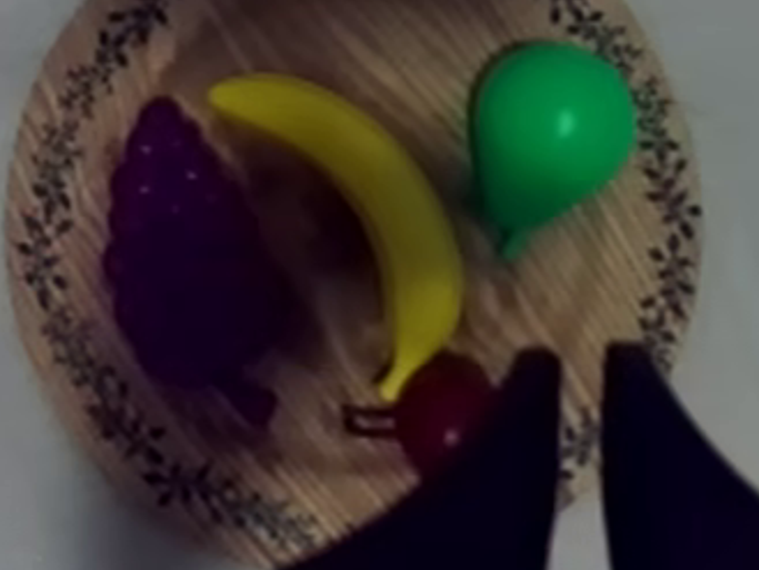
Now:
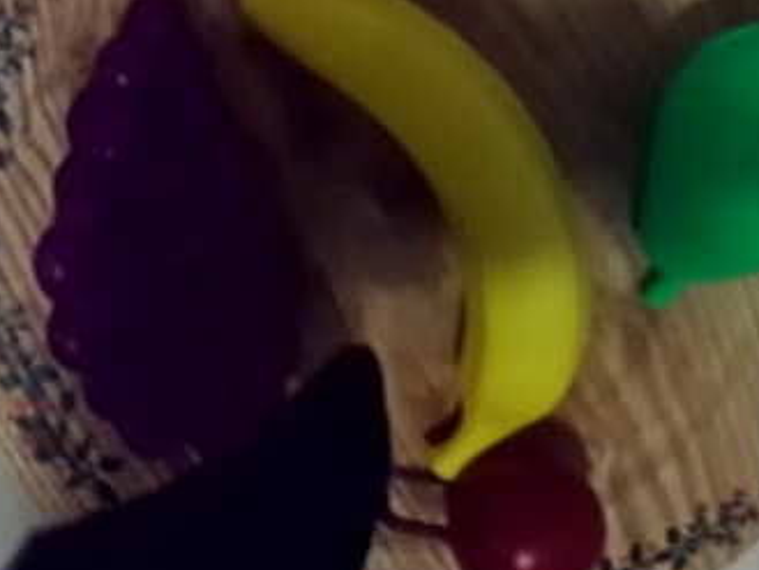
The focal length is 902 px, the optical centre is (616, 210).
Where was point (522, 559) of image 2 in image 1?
[449, 436]
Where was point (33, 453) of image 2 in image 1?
[100, 433]
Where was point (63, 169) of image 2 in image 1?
[114, 207]
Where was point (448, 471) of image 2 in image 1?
[390, 396]
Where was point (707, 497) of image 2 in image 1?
[587, 400]
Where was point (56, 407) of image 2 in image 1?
[115, 395]
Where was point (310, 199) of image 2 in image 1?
[269, 224]
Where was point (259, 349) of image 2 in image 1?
[250, 300]
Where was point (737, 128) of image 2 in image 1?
[516, 110]
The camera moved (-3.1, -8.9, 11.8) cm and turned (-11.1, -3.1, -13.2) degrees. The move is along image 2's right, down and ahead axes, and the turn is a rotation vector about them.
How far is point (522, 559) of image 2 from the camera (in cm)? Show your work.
Match in image 1: (449, 436)
Lens distortion: too large to triangulate
Estimated depth ≈ 23.2 cm
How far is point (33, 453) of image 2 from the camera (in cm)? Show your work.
Match in image 1: (100, 433)
Lens distortion: too large to triangulate
Estimated depth ≈ 21.2 cm
